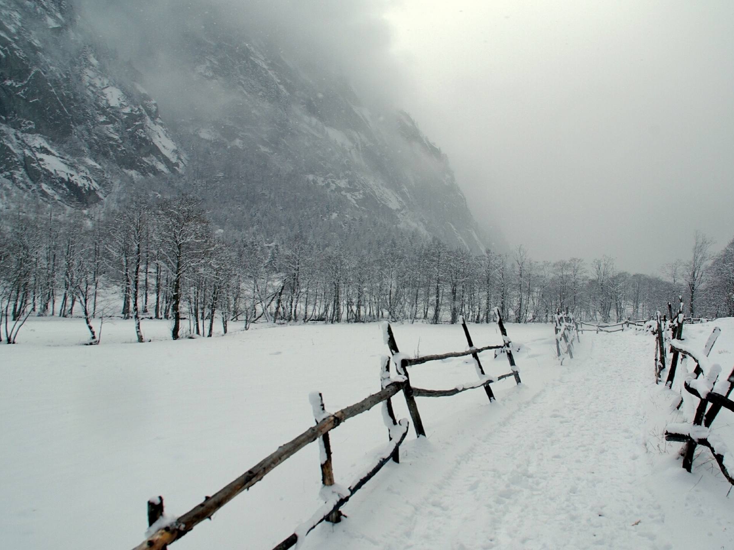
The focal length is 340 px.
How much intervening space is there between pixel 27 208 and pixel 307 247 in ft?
148

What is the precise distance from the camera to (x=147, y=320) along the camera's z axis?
1719 inches

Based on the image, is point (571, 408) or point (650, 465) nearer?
point (650, 465)

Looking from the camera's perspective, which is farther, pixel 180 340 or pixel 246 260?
pixel 246 260

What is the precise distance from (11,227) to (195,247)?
126ft

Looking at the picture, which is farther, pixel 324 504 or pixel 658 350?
pixel 658 350

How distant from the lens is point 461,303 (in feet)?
157

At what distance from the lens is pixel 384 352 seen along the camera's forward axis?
17.9 metres

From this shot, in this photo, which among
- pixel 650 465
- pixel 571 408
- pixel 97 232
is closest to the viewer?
pixel 650 465

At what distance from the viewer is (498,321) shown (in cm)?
883

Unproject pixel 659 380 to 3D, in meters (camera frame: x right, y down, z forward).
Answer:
(7.75, 2.80, 8.00)

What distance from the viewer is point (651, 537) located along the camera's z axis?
8.99ft

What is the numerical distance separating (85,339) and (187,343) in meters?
7.80

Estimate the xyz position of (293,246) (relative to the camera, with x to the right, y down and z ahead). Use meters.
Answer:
(-10.44, -4.20, 53.35)

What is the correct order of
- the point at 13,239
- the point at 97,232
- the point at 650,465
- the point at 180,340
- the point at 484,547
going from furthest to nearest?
1. the point at 97,232
2. the point at 13,239
3. the point at 180,340
4. the point at 650,465
5. the point at 484,547

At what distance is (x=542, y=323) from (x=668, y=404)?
49984mm

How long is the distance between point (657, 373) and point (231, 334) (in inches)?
1155

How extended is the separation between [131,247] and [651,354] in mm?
40000

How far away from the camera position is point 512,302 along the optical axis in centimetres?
5844

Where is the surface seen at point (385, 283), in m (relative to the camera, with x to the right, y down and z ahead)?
(3.36, 1.34, 53.12)

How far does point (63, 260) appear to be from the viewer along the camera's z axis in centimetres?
4616

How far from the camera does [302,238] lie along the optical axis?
229 ft

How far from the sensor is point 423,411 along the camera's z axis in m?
6.75
